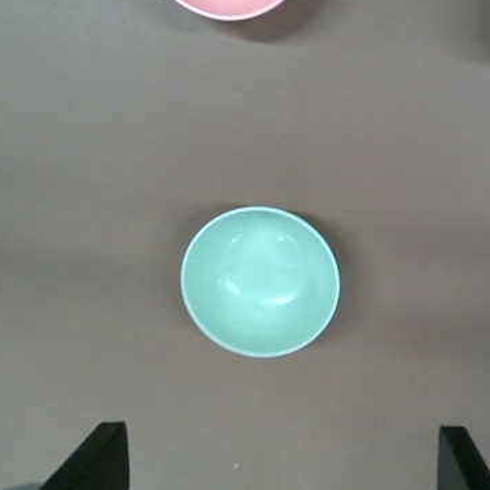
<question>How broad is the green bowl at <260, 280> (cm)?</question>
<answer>Approx. 13.9 centimetres</answer>
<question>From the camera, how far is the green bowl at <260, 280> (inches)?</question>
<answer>Approx. 19.8 inches</answer>
